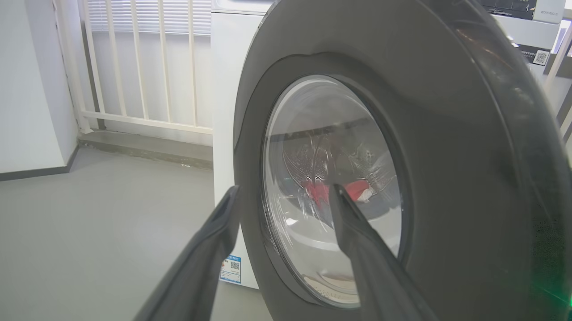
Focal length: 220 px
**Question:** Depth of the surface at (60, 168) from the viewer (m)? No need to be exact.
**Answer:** 1.23 m

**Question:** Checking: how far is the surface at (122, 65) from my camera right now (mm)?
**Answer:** 1319 mm

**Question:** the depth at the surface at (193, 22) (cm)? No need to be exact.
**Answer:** 114 cm

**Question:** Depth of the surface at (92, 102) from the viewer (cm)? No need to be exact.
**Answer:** 146 cm

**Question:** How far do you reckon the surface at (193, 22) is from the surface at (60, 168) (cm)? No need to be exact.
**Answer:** 116 cm

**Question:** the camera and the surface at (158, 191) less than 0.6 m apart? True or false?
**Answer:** false

